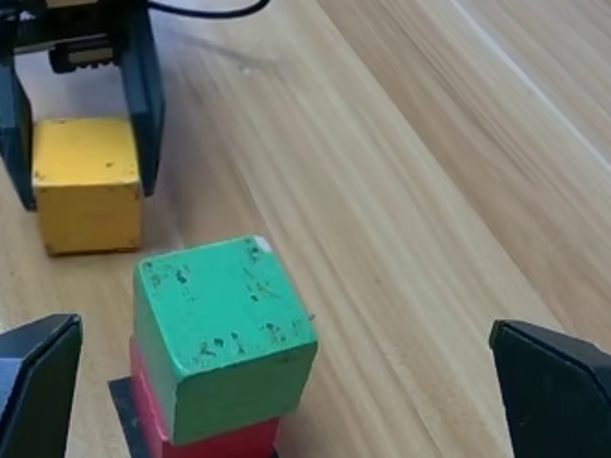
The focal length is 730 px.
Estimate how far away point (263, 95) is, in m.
0.378
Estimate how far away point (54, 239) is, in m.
0.294
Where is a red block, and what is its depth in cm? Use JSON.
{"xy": [226, 455], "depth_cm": 24.0}
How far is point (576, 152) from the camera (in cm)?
37.7
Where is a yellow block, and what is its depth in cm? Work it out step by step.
Position in the image: (85, 180)
Edge pixels: (84, 119), (91, 252)
Size in pixels = √((91 - 84)² + (252 - 119)²) = 133 px
Physical size ≈ 5.4 cm
Depth = focal length × physical size / size in pixels = 730 × 5.4 / 133 = 29.6 cm
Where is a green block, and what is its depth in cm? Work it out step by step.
Position in the image: (226, 337)
Edge pixels: (199, 247), (252, 424)
Size in pixels = √((252 - 199)² + (424 - 247)²) = 185 px
Physical size ≈ 5.4 cm
Depth = focal length × physical size / size in pixels = 730 × 5.4 / 185 = 21.3 cm
